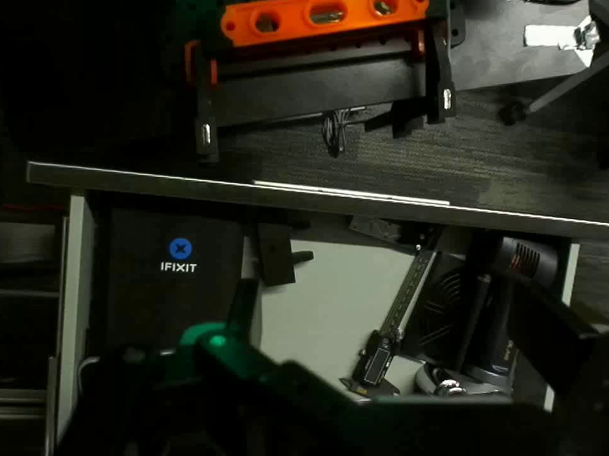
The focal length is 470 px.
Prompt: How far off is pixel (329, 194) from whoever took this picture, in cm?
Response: 43.2 centimetres.

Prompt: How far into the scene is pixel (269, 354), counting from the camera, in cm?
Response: 51.2 centimetres.

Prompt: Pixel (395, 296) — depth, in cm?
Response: 53.1 centimetres.

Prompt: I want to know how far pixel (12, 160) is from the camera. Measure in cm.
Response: 116.9 centimetres.

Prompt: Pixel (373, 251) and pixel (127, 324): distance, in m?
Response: 0.267 metres.

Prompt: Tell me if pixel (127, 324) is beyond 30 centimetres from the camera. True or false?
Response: True.

